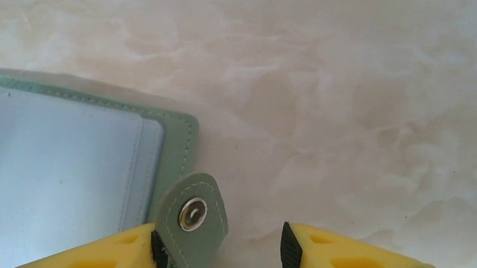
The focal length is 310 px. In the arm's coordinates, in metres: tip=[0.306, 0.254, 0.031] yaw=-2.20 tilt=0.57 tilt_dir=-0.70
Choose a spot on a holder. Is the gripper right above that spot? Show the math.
Holder: pixel (179, 141)
Spot straight below the gripper: (222, 229)
Offset right in the picture ~ -0.016 m
Offset up in the picture ~ 0.030 m
Picture right, in the arm's axes = (cos(yaw), sin(yaw)) = (cos(-2.20), sin(-2.20)) = (-0.589, -0.808)
Picture up, in the arm's axes = (-sin(yaw), cos(yaw)) = (0.808, -0.589)
Move = offset right * picture right + offset up * picture up = -0.016 * (-0.589, -0.808) + 0.030 * (0.808, -0.589) = (0.034, -0.005) m
New position = tip + move = (0.306, 0.254) + (0.034, -0.005) = (0.340, 0.249) m
Length of the move = sqrt(0.034**2 + (-0.005)**2) = 0.034 m
Lined up (within 0.02 m)? 0.034 >= 0.02, so no
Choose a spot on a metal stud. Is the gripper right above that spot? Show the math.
Metal stud: pixel (193, 214)
Spot straight below the gripper: (222, 229)
Offset right in the picture ~ -0.009 m
Offset up in the picture ~ 0.007 m
Picture right, in the arm's axes = (cos(yaw), sin(yaw)) = (cos(-2.20), sin(-2.20)) = (-0.589, -0.808)
Picture up, in the arm's axes = (-sin(yaw), cos(yaw)) = (0.808, -0.589)
Move = offset right * picture right + offset up * picture up = -0.009 * (-0.589, -0.808) + 0.007 * (0.808, -0.589) = (0.011, 0.003) m
New position = tip + move = (0.306, 0.254) + (0.011, 0.003) = (0.317, 0.257) m
Length of the move = sqrt(0.011**2 + 0.003**2) = 0.011 m
Lined up (within 0.02 m)? 0.011 < 0.02, so yes
